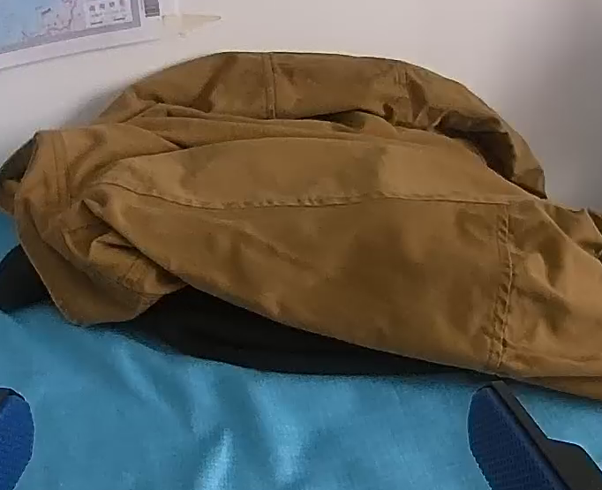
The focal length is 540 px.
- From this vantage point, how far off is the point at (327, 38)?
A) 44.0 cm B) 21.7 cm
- A
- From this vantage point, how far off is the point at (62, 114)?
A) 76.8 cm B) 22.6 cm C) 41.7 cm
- C
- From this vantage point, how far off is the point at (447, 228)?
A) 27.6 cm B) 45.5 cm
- A
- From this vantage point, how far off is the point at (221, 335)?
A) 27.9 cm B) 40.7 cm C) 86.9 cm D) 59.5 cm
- A
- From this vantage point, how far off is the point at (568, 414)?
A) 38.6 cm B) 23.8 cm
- B
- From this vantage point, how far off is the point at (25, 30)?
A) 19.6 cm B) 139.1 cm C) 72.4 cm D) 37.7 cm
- D
